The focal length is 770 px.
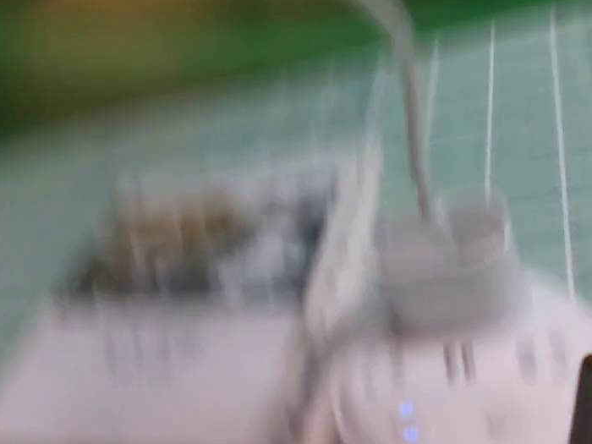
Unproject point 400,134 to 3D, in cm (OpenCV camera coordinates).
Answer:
(7.8, -6.6, 56.5)

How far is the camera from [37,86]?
0.751 m

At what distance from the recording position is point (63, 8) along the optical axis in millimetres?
686

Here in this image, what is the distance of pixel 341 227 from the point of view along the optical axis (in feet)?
1.556

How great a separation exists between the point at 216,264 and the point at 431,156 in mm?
171

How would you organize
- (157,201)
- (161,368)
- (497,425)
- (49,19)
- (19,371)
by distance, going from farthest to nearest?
(49,19) > (157,201) > (19,371) > (161,368) > (497,425)

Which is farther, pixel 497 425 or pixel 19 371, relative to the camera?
pixel 19 371

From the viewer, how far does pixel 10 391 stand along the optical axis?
465mm

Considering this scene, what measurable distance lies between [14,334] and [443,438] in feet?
1.121

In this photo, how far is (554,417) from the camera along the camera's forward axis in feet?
1.068

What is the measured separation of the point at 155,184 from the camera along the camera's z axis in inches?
22.64

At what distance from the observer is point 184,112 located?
713mm

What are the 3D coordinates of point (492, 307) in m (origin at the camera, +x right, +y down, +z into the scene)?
(0.095, 0.042, 0.367)

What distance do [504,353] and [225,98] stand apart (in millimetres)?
424

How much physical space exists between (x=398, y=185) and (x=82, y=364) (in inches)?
9.05

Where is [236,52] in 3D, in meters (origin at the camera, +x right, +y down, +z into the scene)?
(-0.054, -0.153, 0.697)

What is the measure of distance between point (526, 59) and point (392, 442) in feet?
1.127

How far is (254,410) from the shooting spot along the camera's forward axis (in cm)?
38.2

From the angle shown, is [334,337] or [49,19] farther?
[49,19]

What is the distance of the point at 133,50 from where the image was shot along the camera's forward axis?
27.91 inches

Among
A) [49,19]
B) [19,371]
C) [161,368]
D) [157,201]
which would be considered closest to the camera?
[161,368]

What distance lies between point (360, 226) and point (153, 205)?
0.161m

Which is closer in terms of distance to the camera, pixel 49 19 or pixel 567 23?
pixel 567 23
